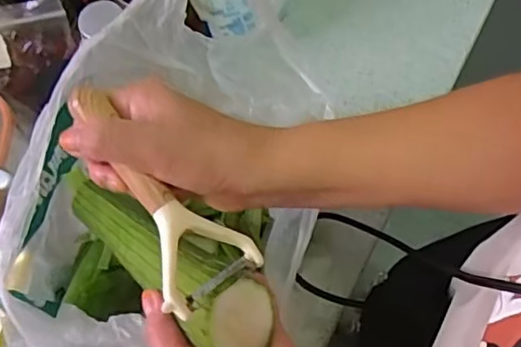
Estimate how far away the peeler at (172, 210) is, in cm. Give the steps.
Edge pixels: (75, 94), (261, 267)
Real size ≈ 14.3 cm
Size in the image = √((261 − 75)² + (267 − 94)²) = 254 px
Focal length ≈ 610 px
Depth = focal length × real size ÷ size in the image = 610 × 14.3 ÷ 254 = 34.3 cm
